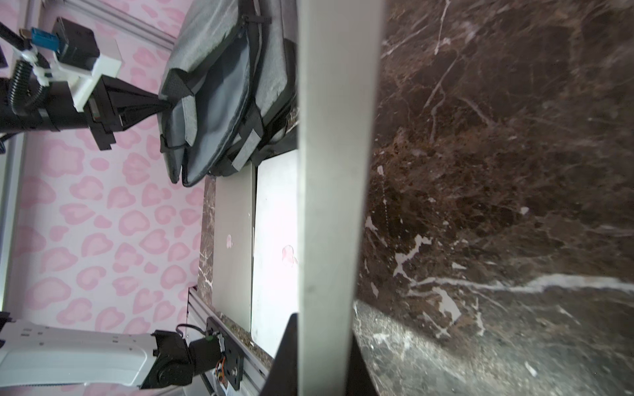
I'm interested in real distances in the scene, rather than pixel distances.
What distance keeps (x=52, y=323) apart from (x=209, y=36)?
750 mm

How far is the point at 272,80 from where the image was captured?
29.9 centimetres

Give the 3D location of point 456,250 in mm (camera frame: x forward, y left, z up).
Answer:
(189, -121, -41)

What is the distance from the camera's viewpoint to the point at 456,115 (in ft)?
0.644

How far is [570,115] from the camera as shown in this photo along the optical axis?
147mm

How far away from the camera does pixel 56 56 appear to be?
23.0 centimetres

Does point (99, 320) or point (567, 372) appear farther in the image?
point (99, 320)

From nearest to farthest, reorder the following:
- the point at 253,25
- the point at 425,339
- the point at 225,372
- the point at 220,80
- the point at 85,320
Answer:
the point at 425,339 → the point at 253,25 → the point at 220,80 → the point at 225,372 → the point at 85,320

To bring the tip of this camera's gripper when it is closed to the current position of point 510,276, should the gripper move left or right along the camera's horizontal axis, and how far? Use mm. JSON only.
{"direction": "right", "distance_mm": 143}

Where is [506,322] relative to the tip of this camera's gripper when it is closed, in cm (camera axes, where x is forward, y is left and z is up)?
(6.7, -14.0, -3.4)

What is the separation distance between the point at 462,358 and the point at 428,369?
33 mm

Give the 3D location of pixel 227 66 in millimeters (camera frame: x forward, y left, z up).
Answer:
(327, 129, 181)

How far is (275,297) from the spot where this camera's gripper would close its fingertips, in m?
0.286

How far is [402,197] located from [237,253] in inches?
14.32

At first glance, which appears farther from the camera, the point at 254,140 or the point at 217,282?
the point at 217,282

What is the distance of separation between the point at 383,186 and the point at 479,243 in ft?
0.322

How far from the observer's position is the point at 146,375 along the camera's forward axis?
0.379 m

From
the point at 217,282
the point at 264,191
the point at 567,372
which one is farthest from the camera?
the point at 217,282

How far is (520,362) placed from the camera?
0.511 feet

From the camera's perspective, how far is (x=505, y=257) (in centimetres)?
16.5

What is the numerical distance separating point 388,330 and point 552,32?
0.860ft

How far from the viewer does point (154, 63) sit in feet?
2.249

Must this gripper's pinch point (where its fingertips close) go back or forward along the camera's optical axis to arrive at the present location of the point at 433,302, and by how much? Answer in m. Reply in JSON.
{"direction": "forward", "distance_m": 0.104}

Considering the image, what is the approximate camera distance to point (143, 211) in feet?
2.212

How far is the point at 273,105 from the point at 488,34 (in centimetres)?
23.9

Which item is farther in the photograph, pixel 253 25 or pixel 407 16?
pixel 253 25

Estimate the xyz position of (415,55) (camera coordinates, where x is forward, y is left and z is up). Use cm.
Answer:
(22.7, -10.3, 13.7)
